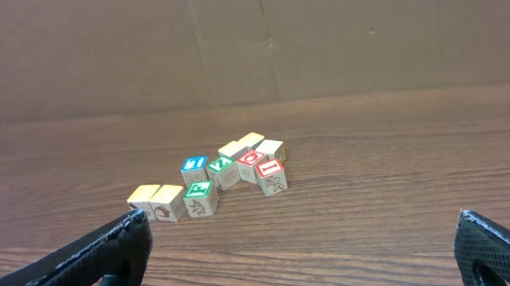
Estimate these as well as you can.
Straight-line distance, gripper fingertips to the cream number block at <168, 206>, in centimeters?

31.9 cm

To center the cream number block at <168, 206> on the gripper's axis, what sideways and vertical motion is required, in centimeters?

left by 15.4 cm; down by 18.0 cm

